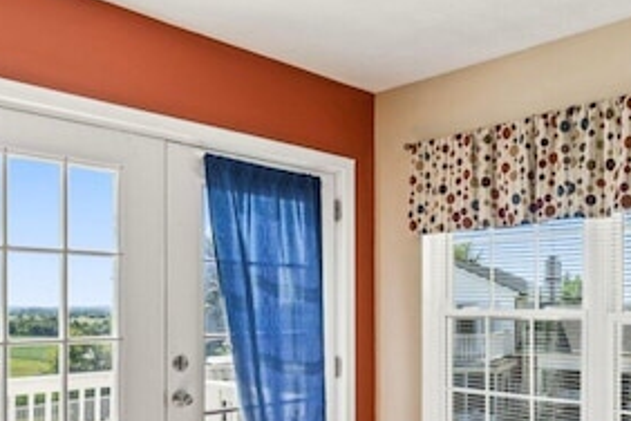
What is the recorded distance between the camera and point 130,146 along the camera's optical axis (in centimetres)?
293

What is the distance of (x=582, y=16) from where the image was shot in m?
2.69

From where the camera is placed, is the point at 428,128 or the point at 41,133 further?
the point at 428,128

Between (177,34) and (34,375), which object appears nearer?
(34,375)

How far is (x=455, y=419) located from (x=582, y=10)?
1.91 m

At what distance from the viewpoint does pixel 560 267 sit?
2821 mm

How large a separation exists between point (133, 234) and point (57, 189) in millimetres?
306

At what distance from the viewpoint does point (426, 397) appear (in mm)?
3268

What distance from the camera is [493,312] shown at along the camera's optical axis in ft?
10.1

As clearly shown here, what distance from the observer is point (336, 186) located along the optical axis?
3.57m

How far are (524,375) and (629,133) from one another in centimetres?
114

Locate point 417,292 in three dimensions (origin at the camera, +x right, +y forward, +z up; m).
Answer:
(0.52, 3.38, -0.41)

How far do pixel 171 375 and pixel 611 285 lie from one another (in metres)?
1.85

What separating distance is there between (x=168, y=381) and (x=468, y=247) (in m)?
1.47

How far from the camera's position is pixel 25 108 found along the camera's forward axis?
8.84 feet

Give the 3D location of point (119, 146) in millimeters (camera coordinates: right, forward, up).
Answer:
(-724, 2902, 225)

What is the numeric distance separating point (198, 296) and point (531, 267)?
145 centimetres

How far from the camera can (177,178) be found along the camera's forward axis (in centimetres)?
303

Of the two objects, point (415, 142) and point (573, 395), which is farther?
point (415, 142)

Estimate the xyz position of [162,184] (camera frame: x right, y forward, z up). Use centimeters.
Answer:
(-59, 298, 9)

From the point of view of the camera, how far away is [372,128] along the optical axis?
12.3 ft
